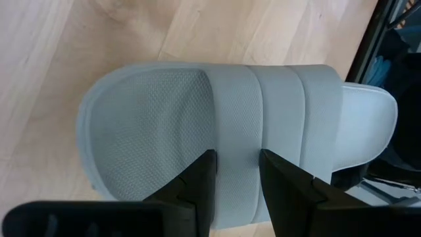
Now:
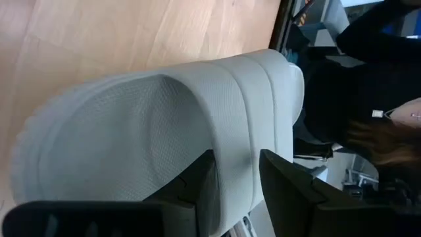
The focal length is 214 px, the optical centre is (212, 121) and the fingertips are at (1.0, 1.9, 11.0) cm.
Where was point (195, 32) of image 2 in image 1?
[281, 45]
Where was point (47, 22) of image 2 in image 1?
[174, 42]
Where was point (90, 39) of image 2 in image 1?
[198, 52]
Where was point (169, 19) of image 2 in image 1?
[259, 34]
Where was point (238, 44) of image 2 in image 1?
[320, 55]
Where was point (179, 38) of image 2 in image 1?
[266, 50]
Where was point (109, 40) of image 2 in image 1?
[211, 53]
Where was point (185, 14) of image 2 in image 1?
[274, 29]
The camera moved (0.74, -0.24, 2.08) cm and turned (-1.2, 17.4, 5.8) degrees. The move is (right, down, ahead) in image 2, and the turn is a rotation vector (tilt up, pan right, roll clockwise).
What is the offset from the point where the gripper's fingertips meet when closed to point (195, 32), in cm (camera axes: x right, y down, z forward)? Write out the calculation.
Match in image 1: (281, 45)
Lens distortion: small
Without the rotation = (281, 45) rotated by (1.2, -17.4, -5.8) degrees = (206, 40)
Parallax in x = 206 − 195 = 11 px
Pixels from centre = 206 − 212 = -6 px
Depth = (focal length × move right − pixels from centre × move ahead) / parallax = (214 × 0.74 − (-6) × 2.08) / 11 = (158.36 − (-12.48)) / 11 = 170.84 / 11 = 15.5 cm
Right of the camera = (x − centre x) × depth / focal length = (195 − 212) × 15.5 / 214 = -1.2 cm
Down from the camera = (y − centre y) × depth / focal length = (32 − 121) × 15.5 / 214 = -6.4 cm
Offset = (right, down, depth) − fingertips = (-1.2, -6.4, 15.5) − (1.0, 1.9, 11.0) = (-2.2, -8.3, 4.5) cm
Would the fingertips close on that exact spot? no
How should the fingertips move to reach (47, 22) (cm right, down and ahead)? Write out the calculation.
Match in image 1: (174, 42)
Lens distortion: small
Without the rotation = (174, 42) rotated by (1.2, -17.4, -5.8) degrees = (91, 36)
Parallax in x = 91 − 47 = 44 px
Pixels from centre = 91 − 212 = -121 px
Depth = (focal length × move right − pixels from centre × move ahead) / parallax = (214 × 0.74 − (-121) × 2.08) / 44 = (158.36 − (-251.68)) / 44 = 410.04 / 44 = 9.3 cm
Right of the camera = (x − centre x) × depth / focal length = (47 − 212) × 9.3 / 214 = -7.2 cm
Down from the camera = (y − centre y) × depth / focal length = (22 − 121) × 9.3 / 214 = -4.3 cm
Offset = (right, down, depth) − fingertips = (-7.2, -4.3, 9.3) − (1.0, 1.9, 11.0) = (-8.2, -6.2, -1.7) cm
Would the fingertips close on that exact spot? no
